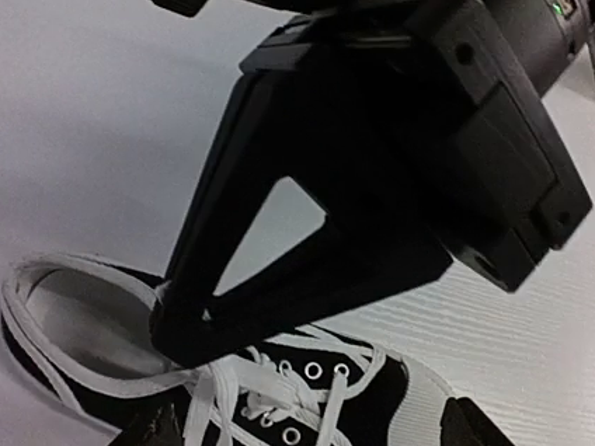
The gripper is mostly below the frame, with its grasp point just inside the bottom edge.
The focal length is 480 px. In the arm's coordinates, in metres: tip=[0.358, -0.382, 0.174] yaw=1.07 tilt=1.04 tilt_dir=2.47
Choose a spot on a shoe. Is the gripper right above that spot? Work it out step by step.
Shoe: at (310, 415)
Where the gripper would land: (242, 438)
Offset right in the picture ≈ 0.032 m
Offset up in the picture ≈ 0.012 m
Picture right, in the arm's axes = (cos(yaw), sin(yaw)) = (cos(1.07), sin(1.07)) = (0.480, 0.877)
Picture up, in the arm's axes = (-sin(yaw), cos(yaw)) = (-0.877, 0.480)
Move = offset right · picture right + offset up · picture up = 0.032 · (0.480, 0.877) + 0.012 · (-0.877, 0.480) = (0.005, 0.034) m
Goal = tip + move = (0.358, -0.382) + (0.005, 0.034) = (0.363, -0.348) m
Length of the move = √(0.005² + 0.034²) = 0.034 m
Lined up (within 0.02 m)? 0.034 ≥ 0.02, so no
